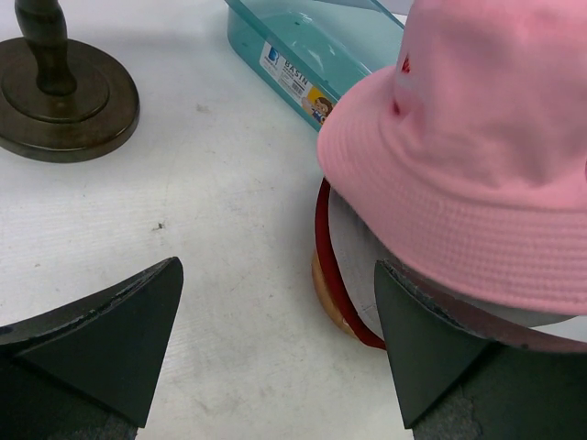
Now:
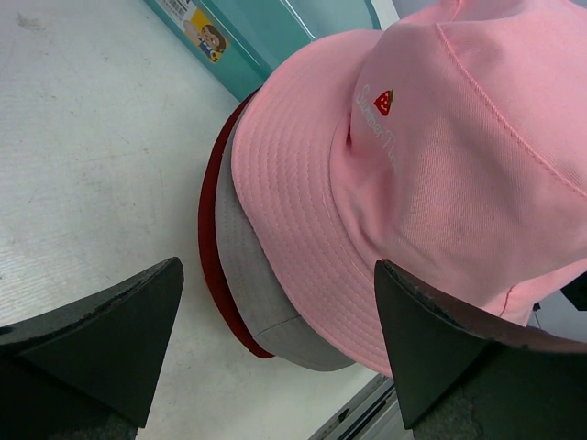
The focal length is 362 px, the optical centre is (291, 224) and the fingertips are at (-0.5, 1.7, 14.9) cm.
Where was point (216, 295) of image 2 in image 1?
[329, 282]
